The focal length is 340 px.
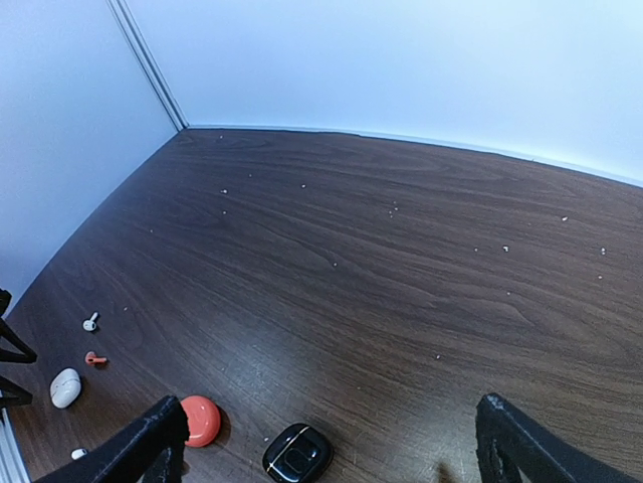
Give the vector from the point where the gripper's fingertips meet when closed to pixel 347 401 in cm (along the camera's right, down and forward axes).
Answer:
(1.5, 8.0, 16.9)

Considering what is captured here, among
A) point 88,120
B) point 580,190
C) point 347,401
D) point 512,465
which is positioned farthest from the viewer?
point 88,120

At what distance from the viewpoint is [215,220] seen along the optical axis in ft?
1.57

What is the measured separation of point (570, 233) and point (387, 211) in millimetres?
215

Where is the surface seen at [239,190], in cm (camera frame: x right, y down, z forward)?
(-13.4, -7.5, 51.4)

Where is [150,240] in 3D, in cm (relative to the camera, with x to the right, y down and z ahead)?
(-28.1, 0.3, 49.4)

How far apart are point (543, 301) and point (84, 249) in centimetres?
72.6

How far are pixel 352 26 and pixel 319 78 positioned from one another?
11.6 centimetres

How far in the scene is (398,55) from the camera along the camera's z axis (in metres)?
0.42

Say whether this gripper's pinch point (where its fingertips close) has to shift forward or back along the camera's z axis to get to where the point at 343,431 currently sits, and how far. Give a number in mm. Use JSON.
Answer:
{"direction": "forward", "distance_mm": 153}

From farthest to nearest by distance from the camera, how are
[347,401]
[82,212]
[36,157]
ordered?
[82,212] > [36,157] > [347,401]

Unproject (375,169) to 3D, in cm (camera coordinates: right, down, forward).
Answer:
(6.7, -9.5, 45.7)

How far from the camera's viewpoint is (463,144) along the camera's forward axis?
459 millimetres

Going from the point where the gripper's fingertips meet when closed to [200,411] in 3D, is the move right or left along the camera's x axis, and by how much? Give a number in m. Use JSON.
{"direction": "left", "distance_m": 0.114}

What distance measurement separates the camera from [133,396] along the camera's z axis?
31.0 cm

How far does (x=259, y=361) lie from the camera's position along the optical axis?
0.31 meters

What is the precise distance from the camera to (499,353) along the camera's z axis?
251 mm

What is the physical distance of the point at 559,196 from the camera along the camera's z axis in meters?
0.34

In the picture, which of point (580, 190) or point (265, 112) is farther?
point (265, 112)

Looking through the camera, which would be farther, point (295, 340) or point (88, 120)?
point (88, 120)

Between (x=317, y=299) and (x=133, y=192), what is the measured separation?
20.54 inches

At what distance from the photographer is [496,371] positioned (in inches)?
9.50

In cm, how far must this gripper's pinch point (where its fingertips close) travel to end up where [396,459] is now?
17.6

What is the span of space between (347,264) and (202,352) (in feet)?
0.59

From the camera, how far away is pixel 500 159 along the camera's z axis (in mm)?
408

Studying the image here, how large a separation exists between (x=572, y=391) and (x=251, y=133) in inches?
25.65

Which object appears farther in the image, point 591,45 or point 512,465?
point 591,45
